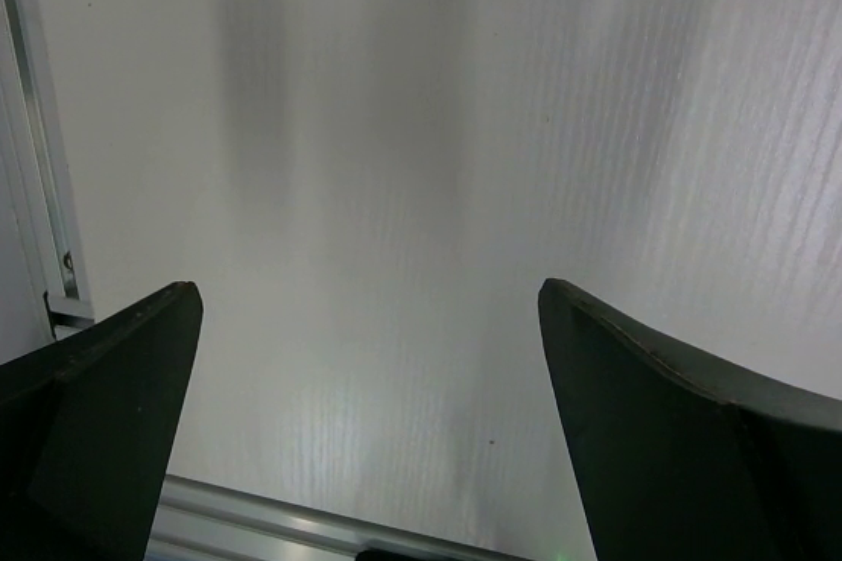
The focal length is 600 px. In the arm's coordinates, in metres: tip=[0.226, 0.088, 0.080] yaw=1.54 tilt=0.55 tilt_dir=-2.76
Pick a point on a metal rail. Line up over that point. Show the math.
Metal rail: at (265, 531)
Going straight down, the gripper lands at: (413, 209)
Offset right in the image ≈ -0.075 m
Offset up in the image ≈ -0.182 m
Image right, in the arm's axes = (cos(yaw), sin(yaw)) = (cos(1.54), sin(1.54)) = (0.031, 1.000)
Image up, in the arm's axes = (-sin(yaw), cos(yaw)) = (-1.000, 0.031)
Move = offset right × image right + offset up × image up = -0.075 × (0.031, 1.000) + (-0.182) × (-1.000, 0.031) = (0.180, -0.081) m
Target = tip + move = (0.226, 0.088) + (0.180, -0.081) = (0.406, 0.007) m
Length of the move = √(0.180² + (-0.081)²) = 0.197 m
Lined up to begin with (within 0.02 m)? 0.197 ≥ 0.02, so no
